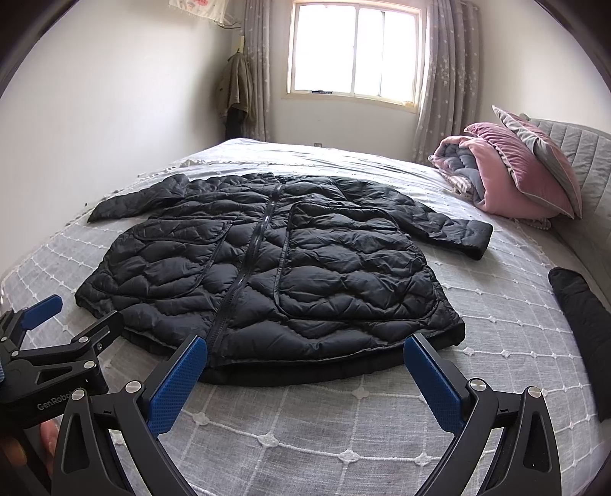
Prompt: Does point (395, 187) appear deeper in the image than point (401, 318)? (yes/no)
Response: Yes

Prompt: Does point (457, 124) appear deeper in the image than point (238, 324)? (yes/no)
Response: Yes

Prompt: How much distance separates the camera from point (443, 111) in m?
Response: Maybe 1.68 meters.

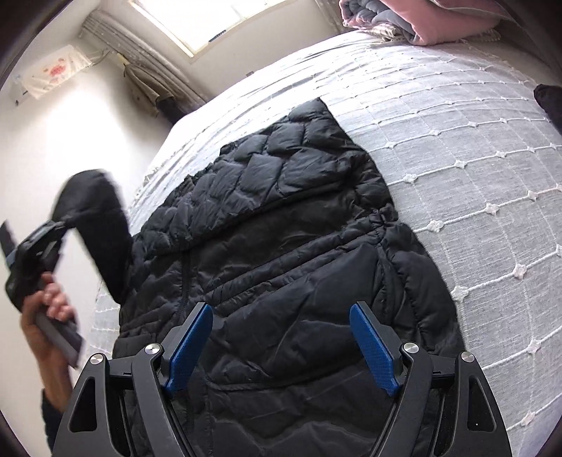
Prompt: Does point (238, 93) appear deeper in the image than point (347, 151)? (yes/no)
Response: Yes

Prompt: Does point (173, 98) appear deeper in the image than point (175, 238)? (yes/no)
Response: Yes

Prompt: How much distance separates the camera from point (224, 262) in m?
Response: Maybe 0.27 meters.

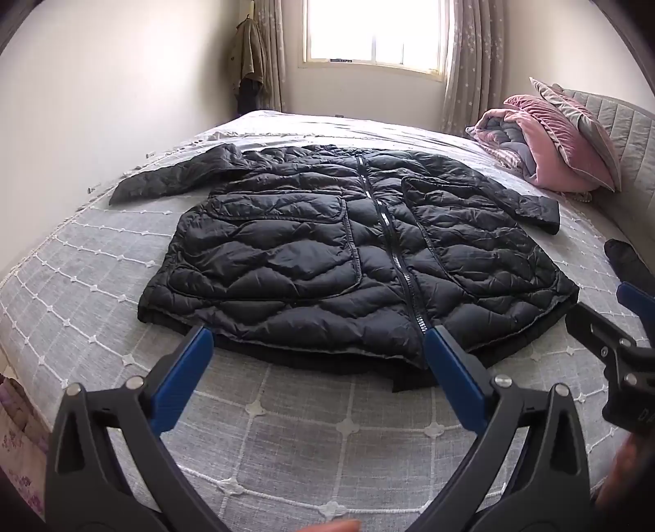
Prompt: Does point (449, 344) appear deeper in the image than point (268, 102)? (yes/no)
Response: No

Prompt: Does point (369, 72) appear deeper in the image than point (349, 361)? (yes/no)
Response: Yes

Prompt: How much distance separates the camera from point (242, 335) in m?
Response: Maybe 0.22 meters.

